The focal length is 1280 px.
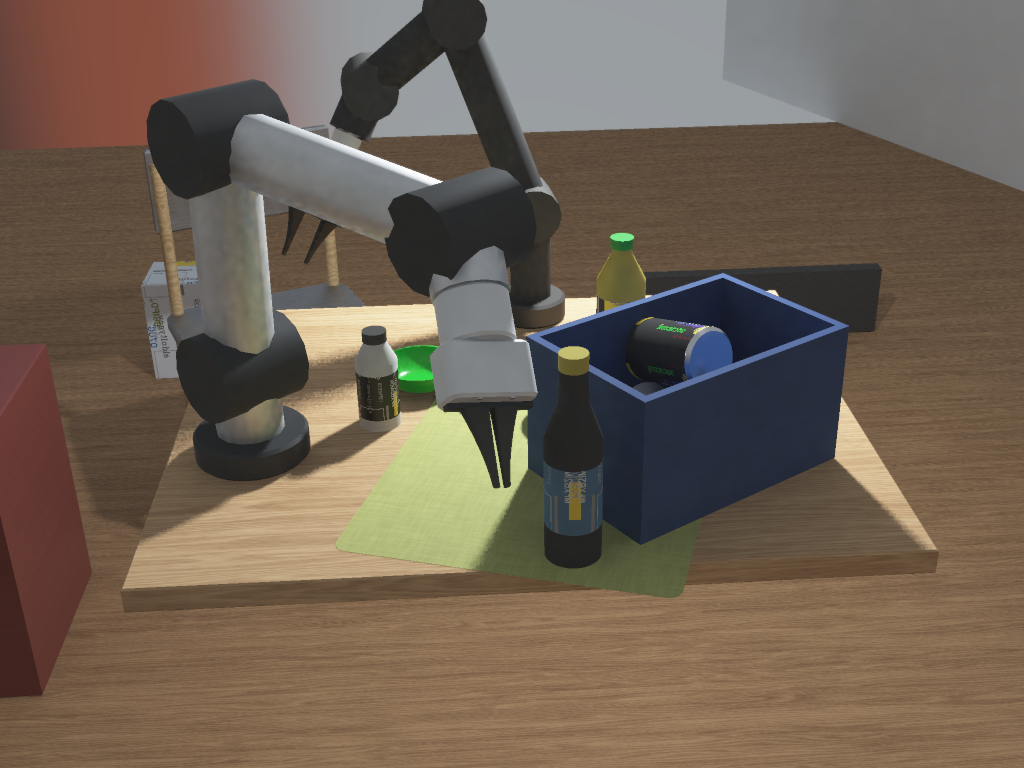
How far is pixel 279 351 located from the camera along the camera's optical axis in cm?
145.6

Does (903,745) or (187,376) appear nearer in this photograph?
(187,376)

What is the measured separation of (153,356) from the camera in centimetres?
367.1

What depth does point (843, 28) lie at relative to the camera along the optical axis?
19.122 feet

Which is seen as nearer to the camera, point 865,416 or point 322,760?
point 322,760

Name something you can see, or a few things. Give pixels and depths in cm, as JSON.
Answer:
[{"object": "bottle", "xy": [573, 469], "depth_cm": 125.7}]

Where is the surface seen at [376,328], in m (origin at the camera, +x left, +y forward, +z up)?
(0.164, 1.548, 0.067)

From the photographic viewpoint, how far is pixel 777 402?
1396 millimetres

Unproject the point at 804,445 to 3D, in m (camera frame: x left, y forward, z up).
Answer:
(-0.333, 1.455, -0.070)

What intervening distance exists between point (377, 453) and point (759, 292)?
49.3cm

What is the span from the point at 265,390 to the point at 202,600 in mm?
264

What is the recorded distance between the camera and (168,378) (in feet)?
12.167

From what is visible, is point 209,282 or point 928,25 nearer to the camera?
point 209,282

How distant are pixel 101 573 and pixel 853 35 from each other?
4319mm

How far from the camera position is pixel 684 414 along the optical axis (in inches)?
51.63

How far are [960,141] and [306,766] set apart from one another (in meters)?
4.122

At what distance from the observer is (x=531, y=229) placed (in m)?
1.274

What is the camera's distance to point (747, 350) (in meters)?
1.556
